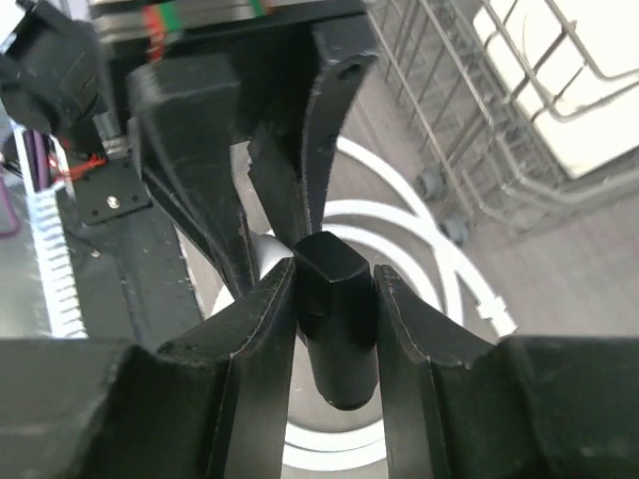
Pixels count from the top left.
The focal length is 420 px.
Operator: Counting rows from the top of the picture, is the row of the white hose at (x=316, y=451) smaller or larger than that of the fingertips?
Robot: larger
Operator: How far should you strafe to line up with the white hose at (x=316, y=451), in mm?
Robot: 19 millimeters left
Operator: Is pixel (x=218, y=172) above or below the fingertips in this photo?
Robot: above
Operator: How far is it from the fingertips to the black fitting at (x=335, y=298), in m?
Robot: 0.035 meters
